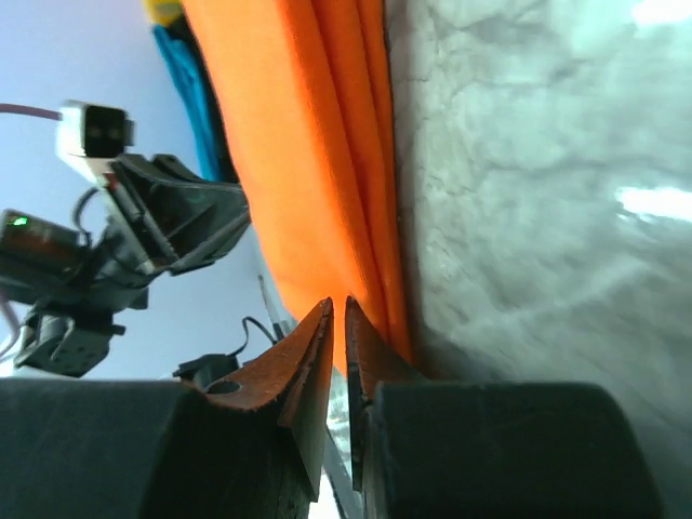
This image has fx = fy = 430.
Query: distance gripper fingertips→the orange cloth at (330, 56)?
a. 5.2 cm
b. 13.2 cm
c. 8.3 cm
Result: c
